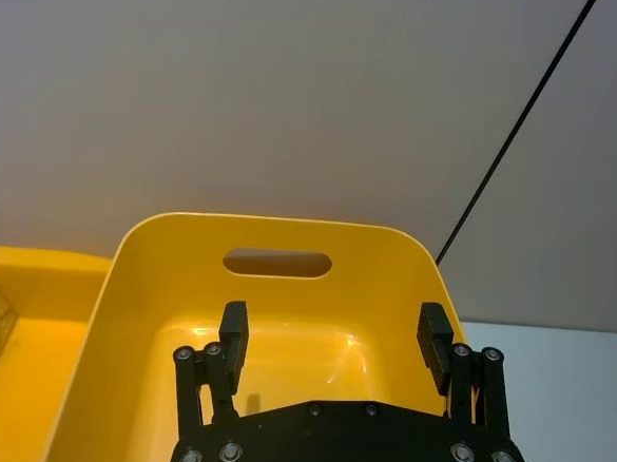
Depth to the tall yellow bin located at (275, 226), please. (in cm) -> Estimated at 28.6 cm.
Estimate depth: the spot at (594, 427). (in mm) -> The camera is 353 mm from the spot at (594, 427).
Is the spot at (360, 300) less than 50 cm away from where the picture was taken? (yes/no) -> yes
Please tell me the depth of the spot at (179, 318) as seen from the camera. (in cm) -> Around 33.6 cm.
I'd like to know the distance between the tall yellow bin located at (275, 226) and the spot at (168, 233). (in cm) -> About 7.2 cm apart.
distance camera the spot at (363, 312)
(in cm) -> 34.9 cm or so.
